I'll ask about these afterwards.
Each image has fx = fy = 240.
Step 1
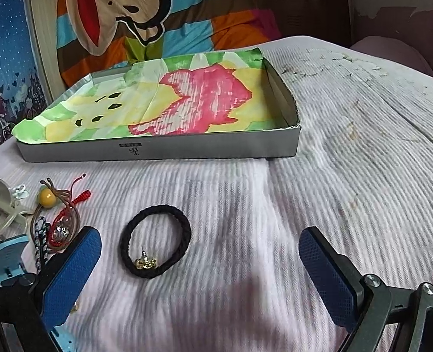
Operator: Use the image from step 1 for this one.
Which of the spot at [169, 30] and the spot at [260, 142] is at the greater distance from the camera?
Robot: the spot at [169, 30]
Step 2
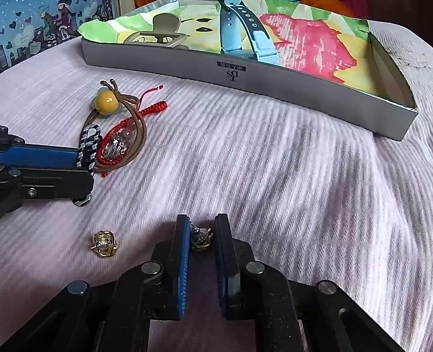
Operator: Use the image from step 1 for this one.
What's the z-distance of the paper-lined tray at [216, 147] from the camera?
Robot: approximately 8.6 inches
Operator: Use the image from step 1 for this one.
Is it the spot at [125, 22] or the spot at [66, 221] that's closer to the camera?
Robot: the spot at [66, 221]
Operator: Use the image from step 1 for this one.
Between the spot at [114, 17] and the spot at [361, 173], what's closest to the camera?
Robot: the spot at [361, 173]
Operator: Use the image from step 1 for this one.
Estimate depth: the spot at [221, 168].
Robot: approximately 8.2 inches
